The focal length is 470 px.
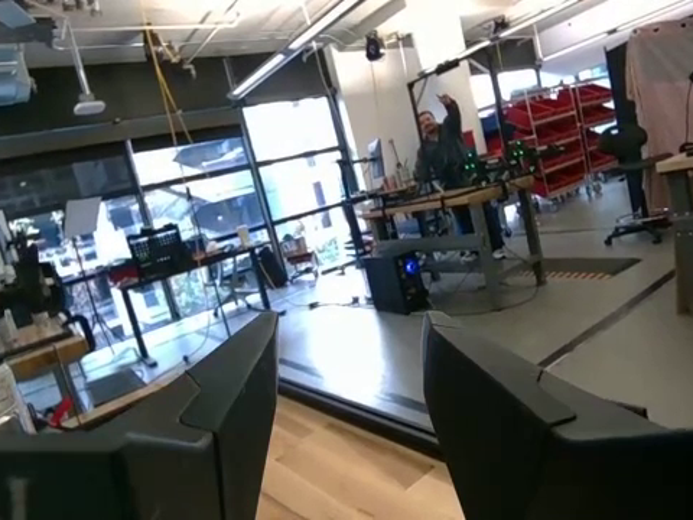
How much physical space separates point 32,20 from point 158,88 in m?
1.711

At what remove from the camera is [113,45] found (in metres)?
3.945

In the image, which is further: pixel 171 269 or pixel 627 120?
pixel 171 269

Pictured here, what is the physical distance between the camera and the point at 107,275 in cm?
405.9

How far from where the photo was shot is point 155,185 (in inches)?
180.27

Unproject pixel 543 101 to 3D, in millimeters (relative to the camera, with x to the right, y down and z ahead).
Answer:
(1629, -1314, 4009)

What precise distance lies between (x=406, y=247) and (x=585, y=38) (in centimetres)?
273.7

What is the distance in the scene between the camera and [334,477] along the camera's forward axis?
0.479 m

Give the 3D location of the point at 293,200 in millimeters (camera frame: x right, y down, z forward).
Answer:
(-586, -656, 5134)

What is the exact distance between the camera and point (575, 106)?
13.088ft

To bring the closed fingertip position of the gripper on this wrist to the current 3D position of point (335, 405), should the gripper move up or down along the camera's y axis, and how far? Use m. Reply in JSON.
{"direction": "down", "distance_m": 0.165}

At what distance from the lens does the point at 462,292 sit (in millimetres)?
3625

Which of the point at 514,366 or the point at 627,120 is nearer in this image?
the point at 514,366

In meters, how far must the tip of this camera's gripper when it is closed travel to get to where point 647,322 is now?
2.777

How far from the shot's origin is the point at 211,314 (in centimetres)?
457.0

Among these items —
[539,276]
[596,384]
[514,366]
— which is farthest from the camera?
[539,276]

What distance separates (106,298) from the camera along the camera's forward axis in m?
4.107

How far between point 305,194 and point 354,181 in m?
0.557

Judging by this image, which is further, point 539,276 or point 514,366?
point 539,276

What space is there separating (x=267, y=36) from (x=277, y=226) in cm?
188.7

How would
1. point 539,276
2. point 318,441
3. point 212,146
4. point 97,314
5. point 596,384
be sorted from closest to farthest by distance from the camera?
1. point 318,441
2. point 596,384
3. point 539,276
4. point 97,314
5. point 212,146

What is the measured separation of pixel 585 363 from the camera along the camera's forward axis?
218.2 centimetres

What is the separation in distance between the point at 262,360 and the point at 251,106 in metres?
5.259

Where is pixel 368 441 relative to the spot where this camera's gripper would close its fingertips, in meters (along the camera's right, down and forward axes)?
(0.021, 0.185, 0.420)

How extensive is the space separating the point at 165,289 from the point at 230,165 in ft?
4.889

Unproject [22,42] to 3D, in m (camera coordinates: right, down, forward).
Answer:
(-2.205, -1.479, 3.022)

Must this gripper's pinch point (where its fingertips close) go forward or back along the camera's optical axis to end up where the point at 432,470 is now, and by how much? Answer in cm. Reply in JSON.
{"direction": "forward", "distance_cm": 34.9}
